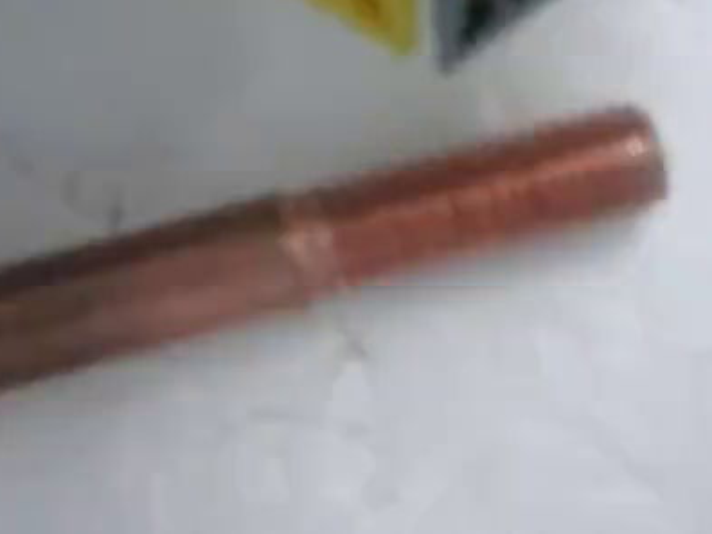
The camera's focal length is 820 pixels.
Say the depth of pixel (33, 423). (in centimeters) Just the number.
15.7
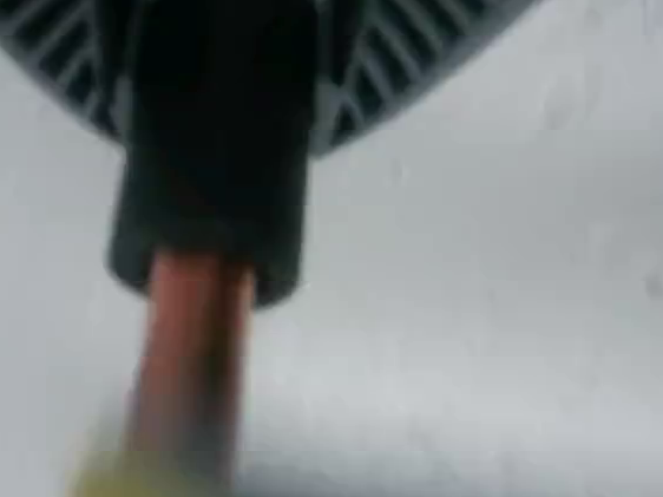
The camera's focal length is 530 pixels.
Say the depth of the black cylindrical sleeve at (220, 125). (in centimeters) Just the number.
9.4
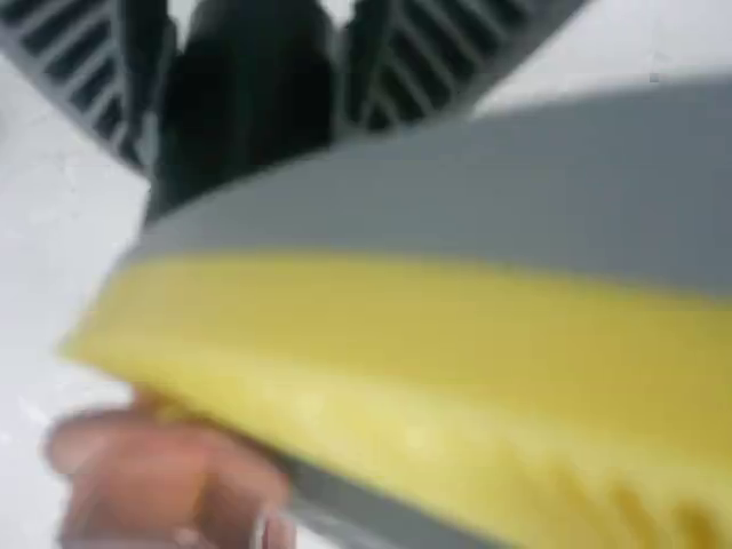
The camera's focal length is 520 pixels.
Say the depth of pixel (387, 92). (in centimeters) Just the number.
7.7
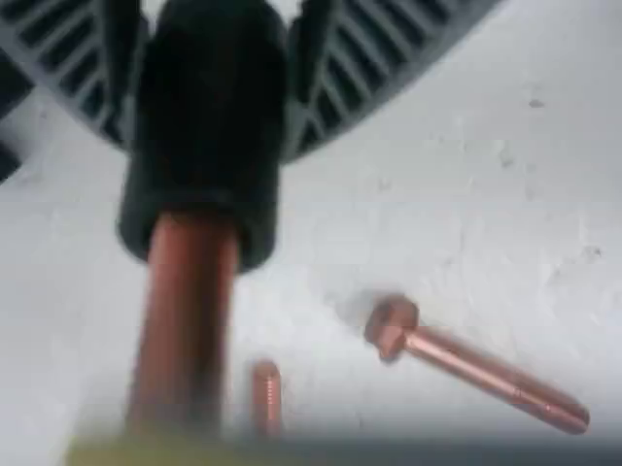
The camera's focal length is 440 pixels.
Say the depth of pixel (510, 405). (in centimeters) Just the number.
21.7
